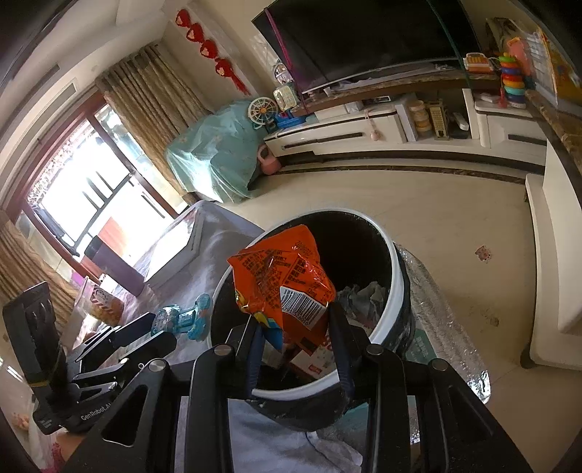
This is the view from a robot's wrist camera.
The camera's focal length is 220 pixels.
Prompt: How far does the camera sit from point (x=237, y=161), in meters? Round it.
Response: Point (x=237, y=161) sits about 1.55 m away.

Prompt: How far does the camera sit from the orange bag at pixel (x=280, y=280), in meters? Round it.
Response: The orange bag at pixel (x=280, y=280) sits about 0.09 m away.

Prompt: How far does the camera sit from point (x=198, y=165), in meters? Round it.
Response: Point (x=198, y=165) sits about 1.59 m away.

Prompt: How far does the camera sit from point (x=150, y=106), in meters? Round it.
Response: Point (x=150, y=106) sits about 1.59 m away.

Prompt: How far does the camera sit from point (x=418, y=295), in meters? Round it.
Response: Point (x=418, y=295) sits about 0.40 m away.

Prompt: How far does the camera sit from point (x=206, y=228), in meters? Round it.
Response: Point (x=206, y=228) sits about 0.46 m away.

